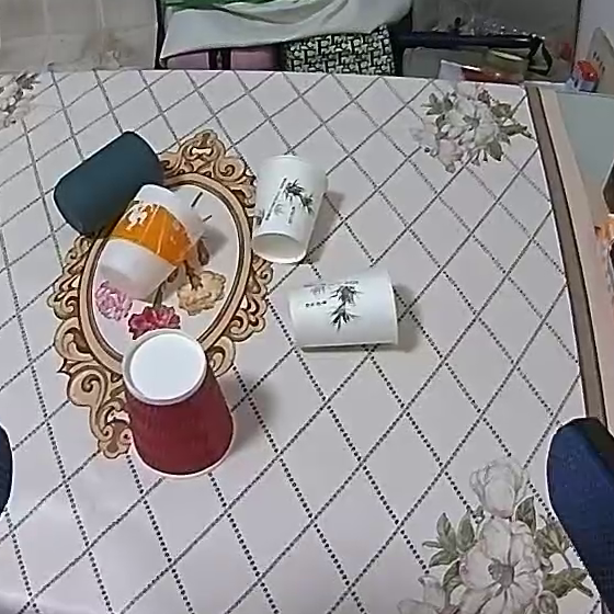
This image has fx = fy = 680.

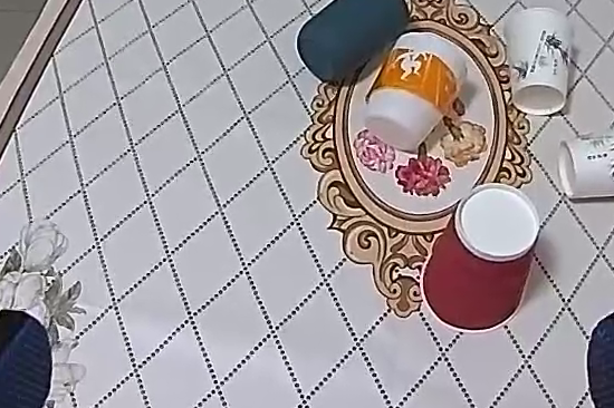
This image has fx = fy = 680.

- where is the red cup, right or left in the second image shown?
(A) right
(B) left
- A
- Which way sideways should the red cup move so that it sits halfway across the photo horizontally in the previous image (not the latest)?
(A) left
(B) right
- B
